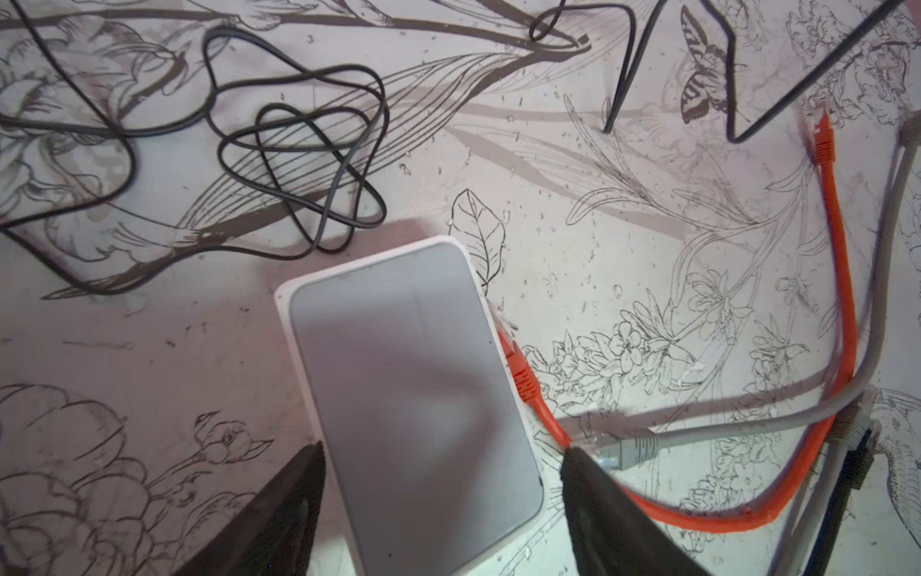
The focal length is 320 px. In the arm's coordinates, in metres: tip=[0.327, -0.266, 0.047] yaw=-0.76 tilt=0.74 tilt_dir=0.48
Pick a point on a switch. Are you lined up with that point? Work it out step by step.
Switch: at (398, 359)
Where the gripper would land if it went straight down: (423, 451)
Offset right in the picture ≈ -0.010 m
Offset up in the picture ≈ 0.029 m
Picture right, in the arm's axes = (cos(yaw), sin(yaw)) = (cos(-0.76), sin(-0.76)) = (0.725, -0.689)
Picture up, in the arm's axes = (-sin(yaw), cos(yaw)) = (0.689, 0.725)
Move = offset right × picture right + offset up × picture up = -0.010 × (0.725, -0.689) + 0.029 × (0.689, 0.725) = (0.013, 0.028) m
Goal = tip + move = (0.327, -0.266) + (0.013, 0.028) = (0.340, -0.238) m
Distance to move = √(0.013² + 0.028²) = 0.031 m
Lined up (within 0.02 m)? 0.031 ≥ 0.02, so no
